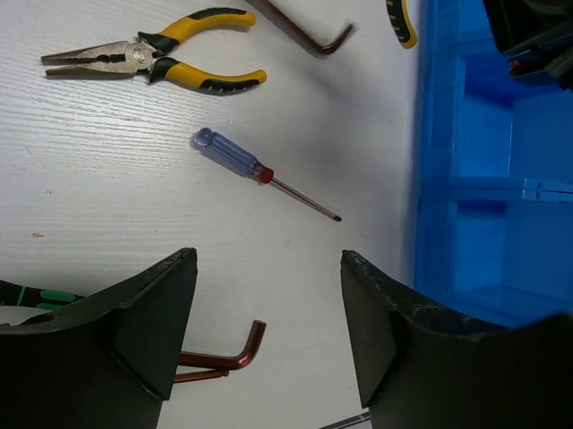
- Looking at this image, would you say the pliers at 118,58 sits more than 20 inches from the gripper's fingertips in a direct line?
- Nope
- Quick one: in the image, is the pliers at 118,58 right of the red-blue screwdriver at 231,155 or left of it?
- Left
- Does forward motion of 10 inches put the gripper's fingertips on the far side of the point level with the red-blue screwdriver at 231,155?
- Yep
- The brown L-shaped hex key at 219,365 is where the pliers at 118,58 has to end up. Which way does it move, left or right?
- Right
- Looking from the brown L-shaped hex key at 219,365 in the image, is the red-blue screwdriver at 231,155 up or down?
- Up
